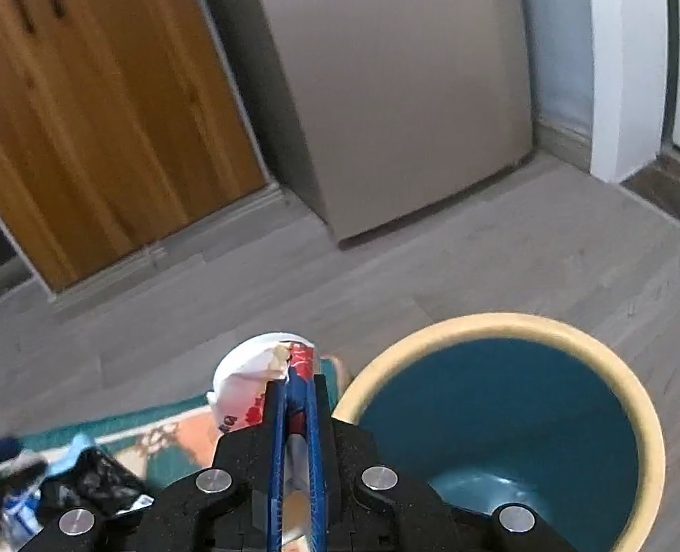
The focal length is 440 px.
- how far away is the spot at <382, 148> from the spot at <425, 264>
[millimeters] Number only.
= 234
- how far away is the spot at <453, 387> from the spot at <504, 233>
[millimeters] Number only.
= 546
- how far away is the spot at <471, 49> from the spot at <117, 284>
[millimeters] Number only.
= 960
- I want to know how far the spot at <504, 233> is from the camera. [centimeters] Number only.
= 85.9
